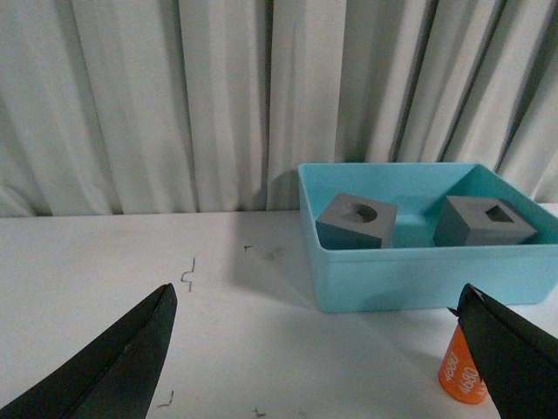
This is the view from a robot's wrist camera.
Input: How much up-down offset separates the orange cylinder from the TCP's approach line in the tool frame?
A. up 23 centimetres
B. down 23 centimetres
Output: B
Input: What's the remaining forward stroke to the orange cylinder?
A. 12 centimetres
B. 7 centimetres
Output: A
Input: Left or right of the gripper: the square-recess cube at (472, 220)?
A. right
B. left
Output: A
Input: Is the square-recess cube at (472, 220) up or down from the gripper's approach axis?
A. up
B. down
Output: B
